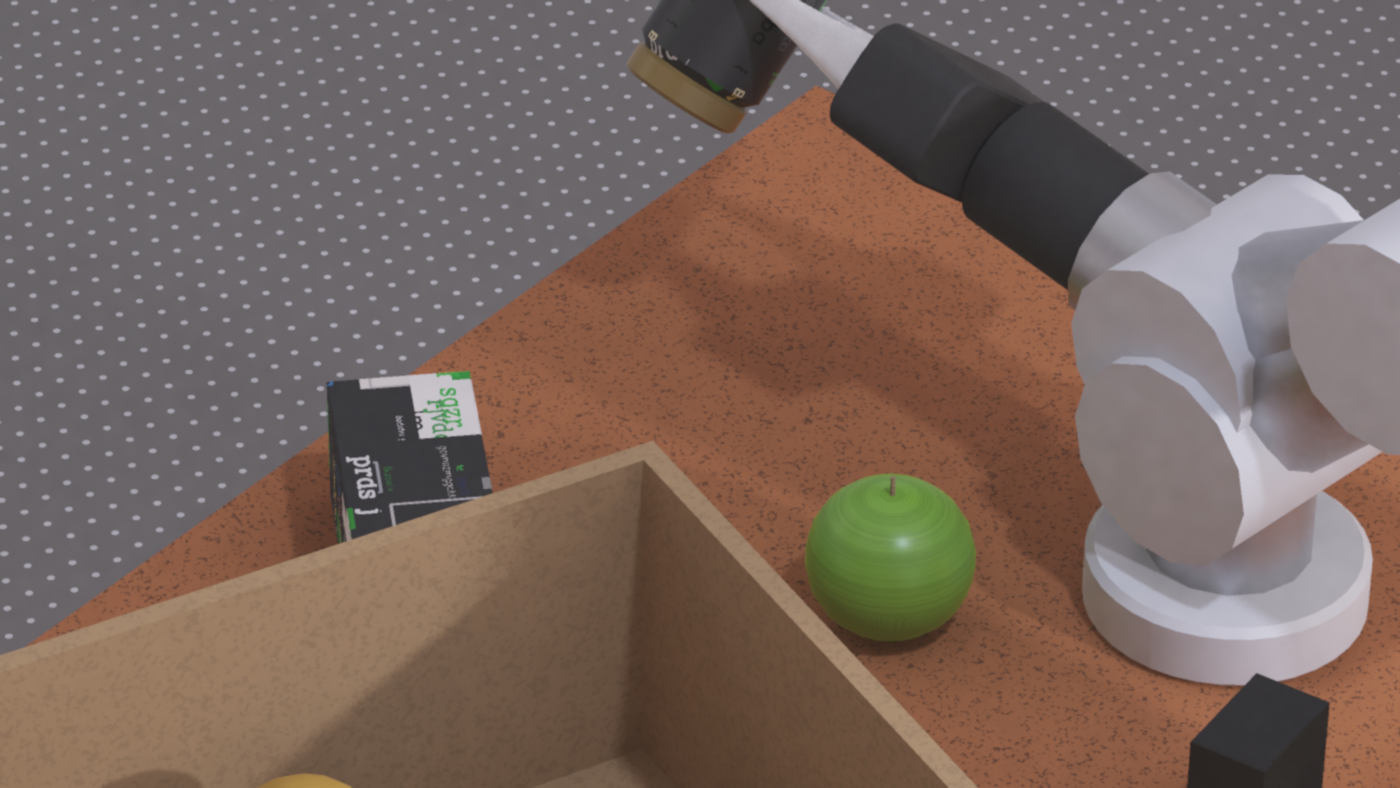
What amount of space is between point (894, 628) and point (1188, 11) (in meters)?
1.848

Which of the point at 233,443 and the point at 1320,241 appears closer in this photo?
the point at 1320,241

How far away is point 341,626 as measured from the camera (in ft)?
8.926

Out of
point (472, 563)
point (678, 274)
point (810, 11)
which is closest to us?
point (472, 563)

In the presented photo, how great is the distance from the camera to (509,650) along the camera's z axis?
9.124 ft

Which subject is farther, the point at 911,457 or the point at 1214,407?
the point at 911,457

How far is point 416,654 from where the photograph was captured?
275.3cm

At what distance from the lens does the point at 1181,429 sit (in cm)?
283.6

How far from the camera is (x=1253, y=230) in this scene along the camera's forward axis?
284.9 cm

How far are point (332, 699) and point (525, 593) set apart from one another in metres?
0.100

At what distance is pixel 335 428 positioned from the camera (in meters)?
2.946

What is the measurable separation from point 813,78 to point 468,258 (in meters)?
0.346

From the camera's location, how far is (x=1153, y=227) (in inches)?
112.79

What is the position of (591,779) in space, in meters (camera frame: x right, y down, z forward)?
(-0.050, 0.178, 2.840)

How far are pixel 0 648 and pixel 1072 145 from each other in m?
1.331

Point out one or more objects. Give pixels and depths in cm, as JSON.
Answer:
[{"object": "jar", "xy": [712, 57], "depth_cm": 298.9}]

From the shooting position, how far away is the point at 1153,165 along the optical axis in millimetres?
4511

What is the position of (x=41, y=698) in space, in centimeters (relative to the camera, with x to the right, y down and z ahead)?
(-28.3, 13.1, 265.3)
